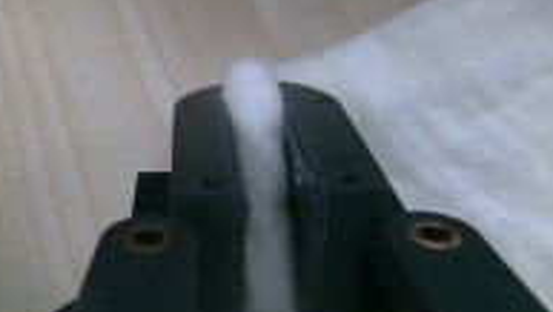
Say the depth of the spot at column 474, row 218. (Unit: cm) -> Close to 11.0 centimeters.
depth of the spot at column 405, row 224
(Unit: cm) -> The camera is 7.2 centimeters from the spot at column 405, row 224.
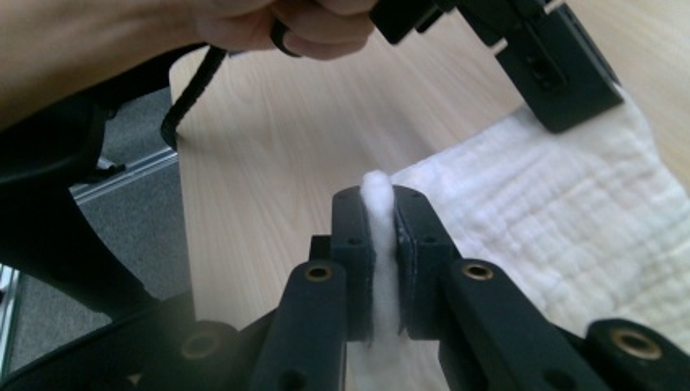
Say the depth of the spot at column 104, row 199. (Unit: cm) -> Close to 118.6 centimeters.
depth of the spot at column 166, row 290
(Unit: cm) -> The camera is 95.4 centimeters from the spot at column 166, row 290.
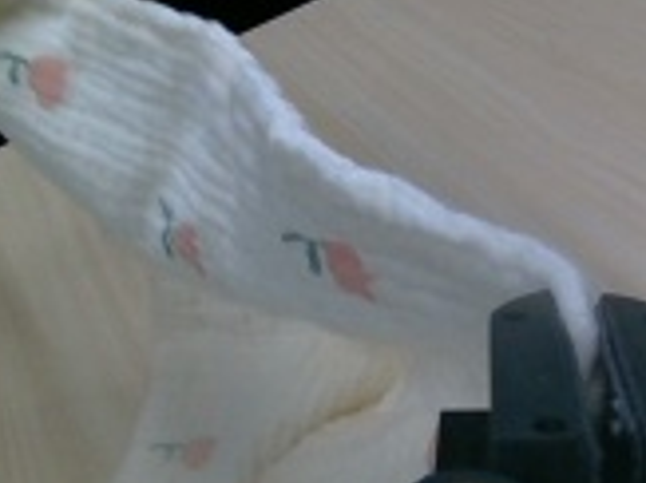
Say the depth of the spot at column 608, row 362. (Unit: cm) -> Close to 8.9 centimeters.
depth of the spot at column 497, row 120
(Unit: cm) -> The camera is 44.9 centimeters from the spot at column 497, row 120.
